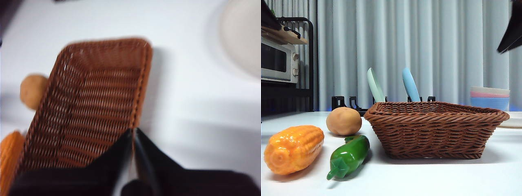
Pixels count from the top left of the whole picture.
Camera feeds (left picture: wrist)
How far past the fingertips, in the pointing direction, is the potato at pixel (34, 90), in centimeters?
21.4
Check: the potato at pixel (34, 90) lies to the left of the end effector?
Yes.
